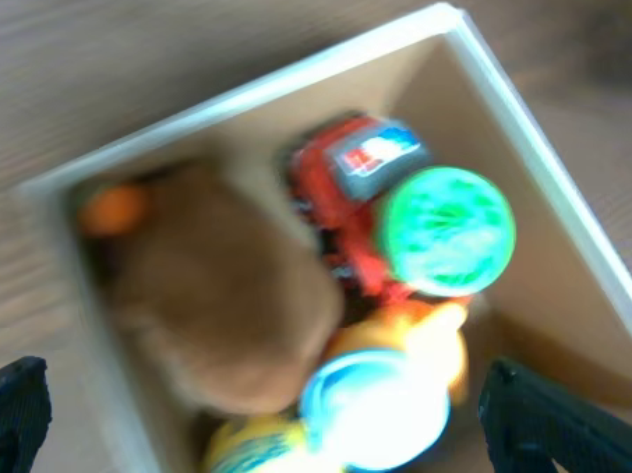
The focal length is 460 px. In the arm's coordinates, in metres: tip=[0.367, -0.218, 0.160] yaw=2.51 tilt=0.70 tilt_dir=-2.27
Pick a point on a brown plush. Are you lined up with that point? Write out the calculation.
Brown plush: pixel (225, 293)
Spot straight below the gripper: (243, 361)
Gap right in the image ≈ -0.008 m
Gap up in the image ≈ 0.026 m
Image right, in the arm's axes = (cos(yaw), sin(yaw)) = (cos(2.51), sin(2.51)) = (-0.807, 0.590)
Image up, in the arm's axes = (-sin(yaw), cos(yaw)) = (-0.590, -0.807)
Move = gap right × image right + gap up × image up = -0.008 × (-0.807, 0.590) + 0.026 × (-0.590, -0.807) = (-0.009, -0.026) m
Goal = tip + move = (0.367, -0.218) + (-0.009, -0.026) = (0.358, -0.244) m
Distance to move = √((-0.009)² + (-0.026)²) = 0.028 m
Lined up (within 0.02 m)? 0.028 ≥ 0.02, so no
